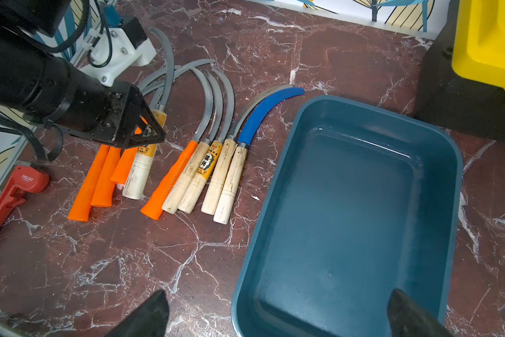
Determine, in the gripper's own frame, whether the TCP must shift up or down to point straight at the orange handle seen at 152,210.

Down.

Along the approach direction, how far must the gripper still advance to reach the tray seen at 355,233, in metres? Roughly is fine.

~0.22 meters.

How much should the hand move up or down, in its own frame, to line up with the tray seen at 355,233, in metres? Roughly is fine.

0.15 meters down.

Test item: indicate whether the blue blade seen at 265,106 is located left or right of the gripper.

Left.

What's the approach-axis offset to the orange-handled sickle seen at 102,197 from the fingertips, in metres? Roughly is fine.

~0.26 meters.

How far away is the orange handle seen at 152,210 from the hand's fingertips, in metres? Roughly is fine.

~0.34 meters.

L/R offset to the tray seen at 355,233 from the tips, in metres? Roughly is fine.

0.13 meters right.

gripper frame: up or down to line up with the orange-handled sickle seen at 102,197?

Down.

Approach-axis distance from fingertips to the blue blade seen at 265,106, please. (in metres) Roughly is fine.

~0.38 meters.

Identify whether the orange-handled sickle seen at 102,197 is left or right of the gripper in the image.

Left.

